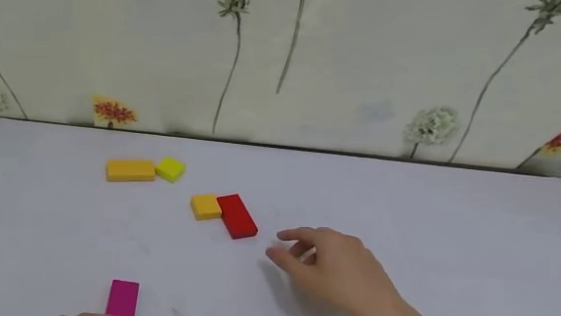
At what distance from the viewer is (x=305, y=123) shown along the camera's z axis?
26.35 inches

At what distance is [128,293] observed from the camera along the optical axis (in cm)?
47.6

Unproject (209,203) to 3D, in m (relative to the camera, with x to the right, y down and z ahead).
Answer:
(-0.084, 0.061, 0.594)

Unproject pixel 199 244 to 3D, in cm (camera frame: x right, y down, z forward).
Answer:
(-9.1, 11.2, 56.9)

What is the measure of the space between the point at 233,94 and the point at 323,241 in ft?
0.772

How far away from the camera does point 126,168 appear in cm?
59.5

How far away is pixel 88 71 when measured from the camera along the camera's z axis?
561 mm

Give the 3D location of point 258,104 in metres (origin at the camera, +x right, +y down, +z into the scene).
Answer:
(-0.027, -0.076, 0.641)

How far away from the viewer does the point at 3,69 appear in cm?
53.5

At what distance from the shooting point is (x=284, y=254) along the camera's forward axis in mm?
538

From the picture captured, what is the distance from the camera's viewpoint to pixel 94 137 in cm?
63.1

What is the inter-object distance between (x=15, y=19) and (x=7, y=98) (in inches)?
5.53

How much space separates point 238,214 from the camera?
1.952 feet

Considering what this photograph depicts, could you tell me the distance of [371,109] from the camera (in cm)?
66.7
